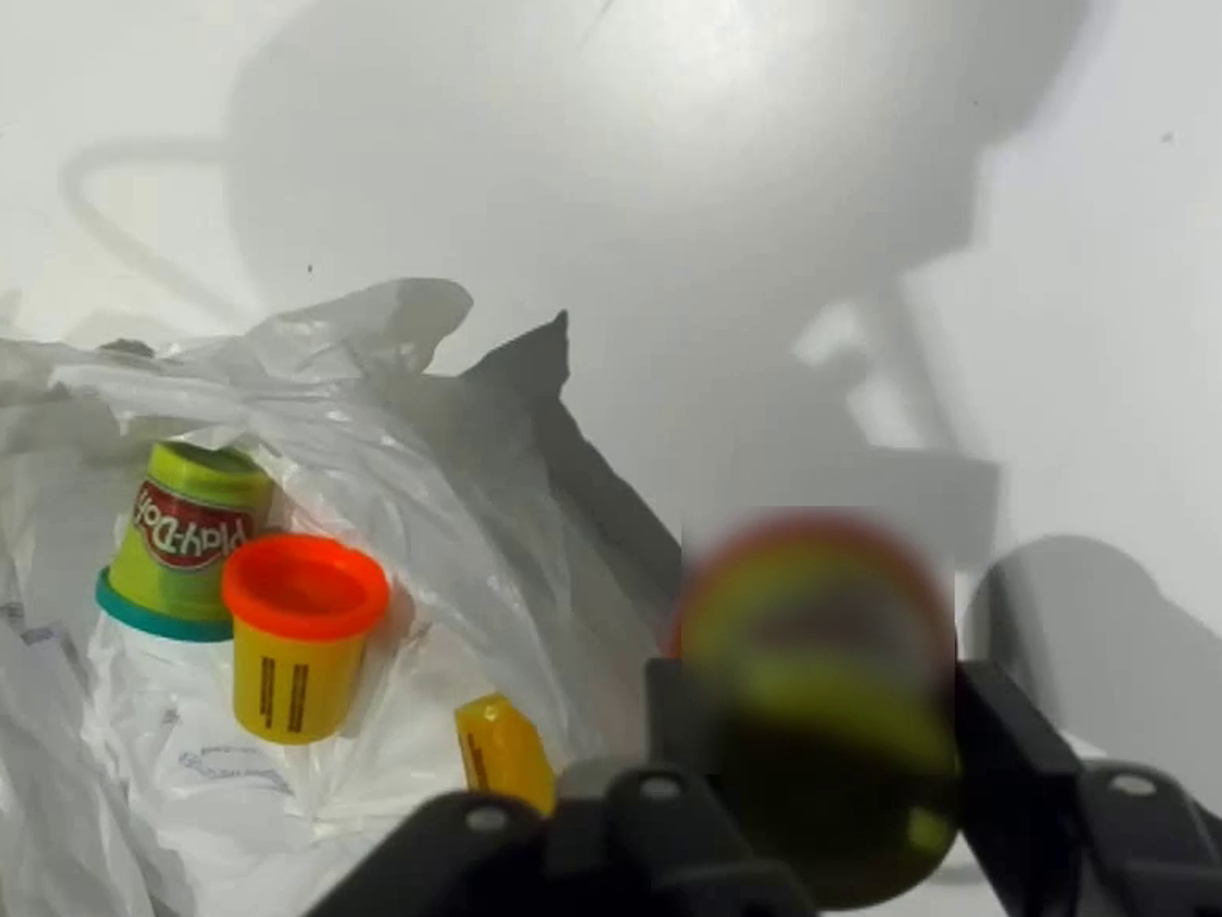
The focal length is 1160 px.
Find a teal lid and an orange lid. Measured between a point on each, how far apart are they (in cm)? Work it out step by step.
Teal lid: at (166, 626), depth ≈ 36.8 cm
Orange lid: at (301, 582), depth ≈ 36.9 cm
Gap across the image ≈ 4.5 cm
Depth gap = 36.9 - 36.8 = 0.1 cm
Total distance = √(gap across the image² + depth gap²) = √(4.5² + 0.1²) = 4.5 cm
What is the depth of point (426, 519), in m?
0.292
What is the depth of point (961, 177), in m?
0.293
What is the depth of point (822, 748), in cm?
15.5
